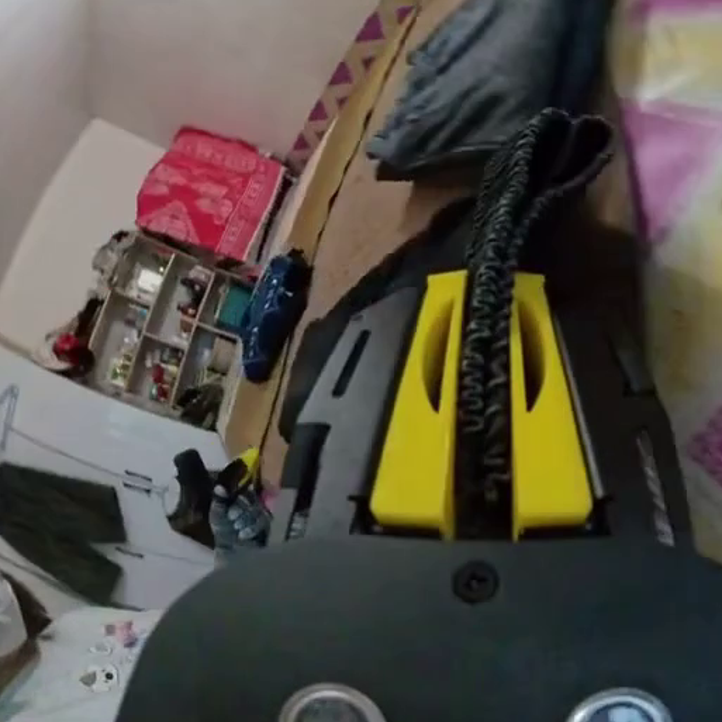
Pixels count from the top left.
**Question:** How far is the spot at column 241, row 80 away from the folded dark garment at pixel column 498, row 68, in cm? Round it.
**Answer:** 264

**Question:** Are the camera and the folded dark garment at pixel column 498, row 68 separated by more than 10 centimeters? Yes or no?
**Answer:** yes

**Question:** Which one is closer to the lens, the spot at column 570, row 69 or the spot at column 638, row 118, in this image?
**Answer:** spot at column 638, row 118

